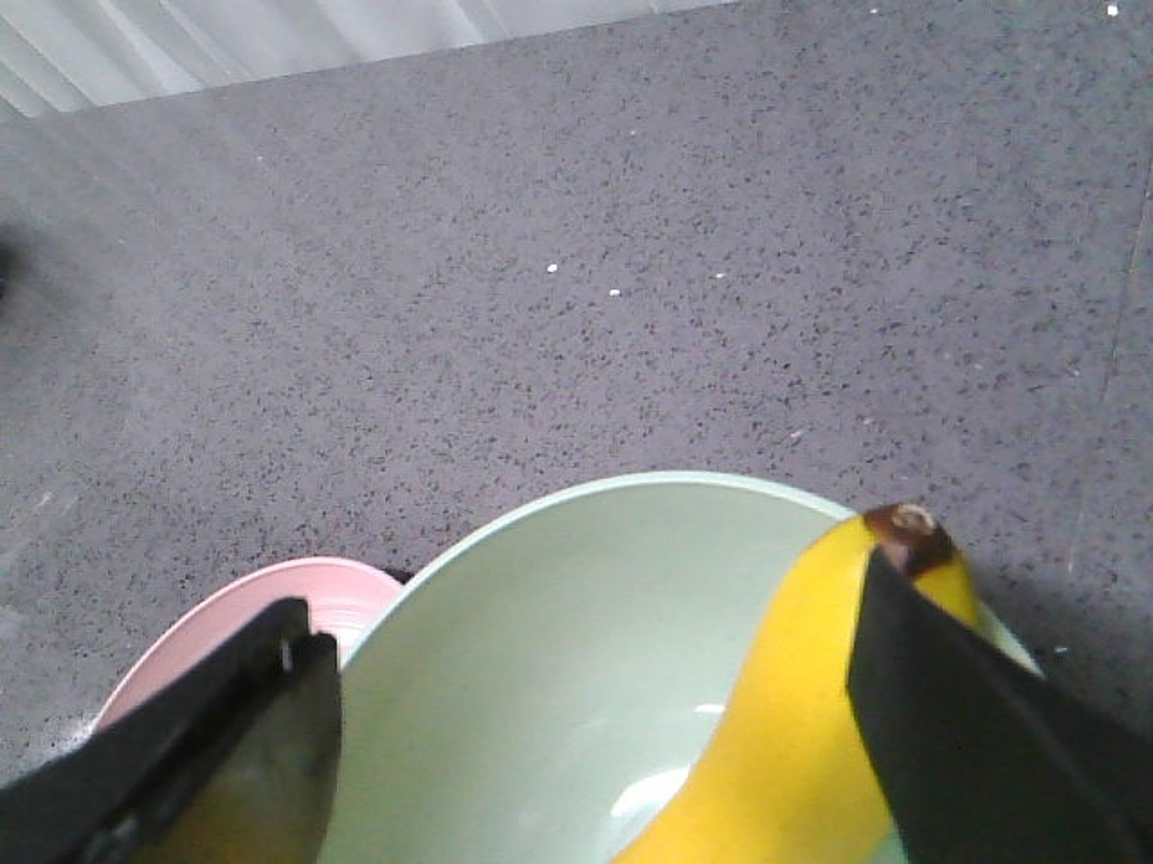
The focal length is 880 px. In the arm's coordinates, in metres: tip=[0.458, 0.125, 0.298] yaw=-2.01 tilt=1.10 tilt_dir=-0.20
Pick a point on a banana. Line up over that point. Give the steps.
Banana: at (782, 791)
Going straight down, the gripper lands at: (783, 825)
Offset right in the picture ~ 0.002 m
Offset up in the picture ~ 0.005 m
Picture right, in the arm's axes = (cos(yaw), sin(yaw)) = (cos(-2.01), sin(-2.01)) = (-0.425, -0.905)
Picture up, in the arm's axes = (-sin(yaw), cos(yaw)) = (0.905, -0.425)
Move = offset right * picture right + offset up * picture up = 0.002 * (-0.425, -0.905) + 0.005 * (0.905, -0.425) = (0.004, -0.004) m
Goal = tip + move = (0.458, 0.125) + (0.004, -0.004) = (0.462, 0.121) m
Distance to move = sqrt(0.004**2 + (-0.004)**2) = 0.006 m
Already lined up (within 0.02 m)? 0.006 < 0.02, so yes
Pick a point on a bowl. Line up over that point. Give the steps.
Bowl: at (534, 697)
Going straight down, the gripper lands at: (783, 825)
Offset right in the picture ~ -0.084 m
Offset up in the picture ~ 0.059 m
Picture right, in the arm's axes = (cos(yaw), sin(yaw)) = (cos(-2.01), sin(-2.01)) = (-0.425, -0.905)
Picture up, in the arm's axes = (-sin(yaw), cos(yaw)) = (0.905, -0.425)
Move = offset right * picture right + offset up * picture up = -0.084 * (-0.425, -0.905) + 0.059 * (0.905, -0.425) = (0.089, 0.051) m
Goal = tip + move = (0.458, 0.125) + (0.089, 0.051) = (0.547, 0.176) m
Distance to move = sqrt(0.089**2 + 0.051**2) = 0.103 m
Already lined up (within 0.02 m)? 0.103 >= 0.02, so no
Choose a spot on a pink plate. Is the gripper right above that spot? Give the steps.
Pink plate: at (346, 593)
Going straight down, the gripper lands at: (783, 825)
Offset right in the picture ~ -0.178 m
Offset up in the picture ~ 0.125 m
Picture right, in the arm's axes = (cos(yaw), sin(yaw)) = (cos(-2.01), sin(-2.01)) = (-0.425, -0.905)
Picture up, in the arm's axes = (-sin(yaw), cos(yaw)) = (0.905, -0.425)
Move = offset right * picture right + offset up * picture up = -0.178 * (-0.425, -0.905) + 0.125 * (0.905, -0.425) = (0.189, 0.108) m
Goal = tip + move = (0.458, 0.125) + (0.189, 0.108) = (0.647, 0.233) m
Distance to move = sqrt(0.189**2 + 0.108**2) = 0.218 m
Lined up (within 0.02 m)? 0.218 >= 0.02, so no
